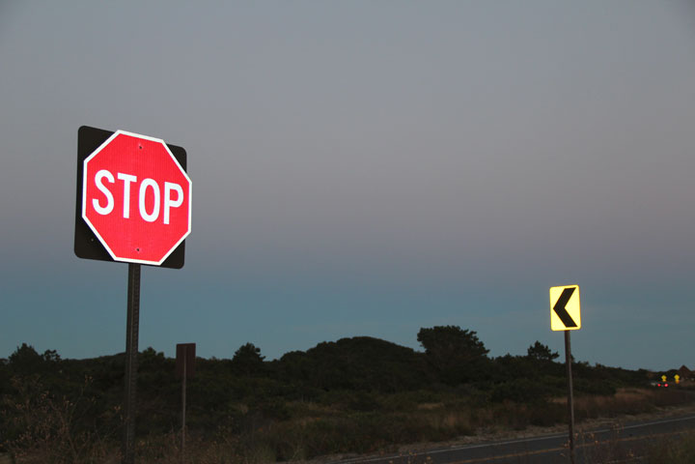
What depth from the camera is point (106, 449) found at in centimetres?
799

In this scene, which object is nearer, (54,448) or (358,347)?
(54,448)

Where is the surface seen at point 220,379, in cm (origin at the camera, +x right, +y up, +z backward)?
(-601, -697, -2928)

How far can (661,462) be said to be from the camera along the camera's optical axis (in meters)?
10.1

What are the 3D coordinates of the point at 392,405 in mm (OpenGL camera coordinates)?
(2229, -8603, -30688)

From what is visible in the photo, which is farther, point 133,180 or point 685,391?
point 685,391

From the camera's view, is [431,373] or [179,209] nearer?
[179,209]

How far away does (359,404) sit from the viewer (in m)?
30.9

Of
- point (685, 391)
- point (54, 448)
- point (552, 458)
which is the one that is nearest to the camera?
point (54, 448)

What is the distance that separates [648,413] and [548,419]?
902 centimetres

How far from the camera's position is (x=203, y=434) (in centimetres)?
1755

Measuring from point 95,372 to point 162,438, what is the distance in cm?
1625

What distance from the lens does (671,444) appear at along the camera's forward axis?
11.0 metres

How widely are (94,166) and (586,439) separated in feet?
57.6

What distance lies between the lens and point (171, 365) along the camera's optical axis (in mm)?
27766

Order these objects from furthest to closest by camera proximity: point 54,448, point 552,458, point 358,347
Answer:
point 358,347
point 552,458
point 54,448

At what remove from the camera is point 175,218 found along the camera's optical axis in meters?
5.12

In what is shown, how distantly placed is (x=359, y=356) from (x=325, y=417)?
1222 inches

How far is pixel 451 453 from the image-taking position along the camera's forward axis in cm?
1723

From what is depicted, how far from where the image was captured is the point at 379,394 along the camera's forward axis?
1432 inches

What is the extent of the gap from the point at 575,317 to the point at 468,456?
739cm

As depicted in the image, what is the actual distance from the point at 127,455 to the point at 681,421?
87.1ft

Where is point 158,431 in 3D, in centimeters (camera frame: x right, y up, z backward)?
(-573, -606, -1878)
